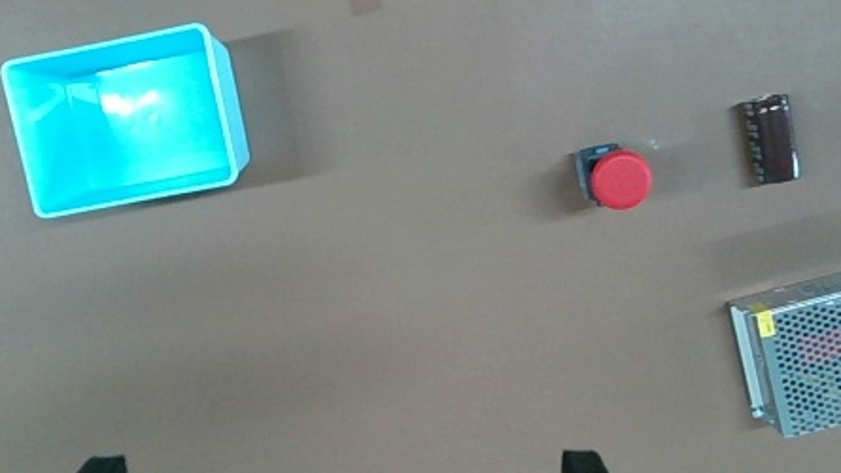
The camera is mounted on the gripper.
Question: Hey, how wide's the red button at (622, 176) (centimeters)?
Answer: 4.0 cm

